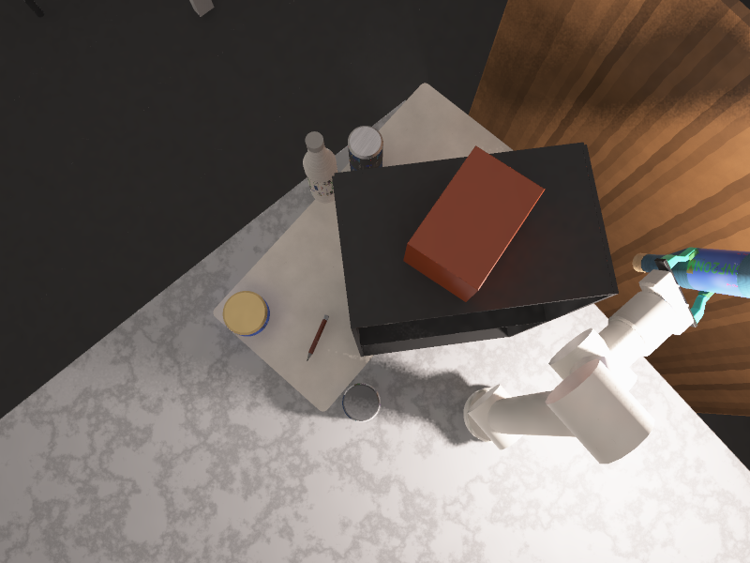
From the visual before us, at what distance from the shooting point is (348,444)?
3.524 feet

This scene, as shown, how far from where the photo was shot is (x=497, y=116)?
155.0cm

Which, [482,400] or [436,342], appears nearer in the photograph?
[482,400]

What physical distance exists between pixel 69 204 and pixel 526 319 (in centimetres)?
177.7

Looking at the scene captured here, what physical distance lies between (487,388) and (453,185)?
596 mm

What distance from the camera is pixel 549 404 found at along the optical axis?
62.1 cm

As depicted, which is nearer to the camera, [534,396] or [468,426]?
[534,396]

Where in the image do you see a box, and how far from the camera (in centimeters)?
[472, 223], 55.7 centimeters

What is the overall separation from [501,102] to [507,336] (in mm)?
688

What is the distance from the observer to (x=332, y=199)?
1.150 metres

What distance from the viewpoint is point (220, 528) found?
1.045 m

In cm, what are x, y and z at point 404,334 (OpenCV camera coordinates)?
(4.4, 7.9, 85.9)

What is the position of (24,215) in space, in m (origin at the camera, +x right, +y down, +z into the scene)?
(-1.231, -0.232, 2.014)

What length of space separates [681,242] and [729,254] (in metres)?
0.553

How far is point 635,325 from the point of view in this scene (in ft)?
2.469

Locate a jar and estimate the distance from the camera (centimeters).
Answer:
(361,403), 98.4 centimeters

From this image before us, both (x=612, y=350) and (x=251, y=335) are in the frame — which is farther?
(x=251, y=335)

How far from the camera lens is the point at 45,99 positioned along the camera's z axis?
6.881ft

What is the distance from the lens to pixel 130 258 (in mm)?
1985
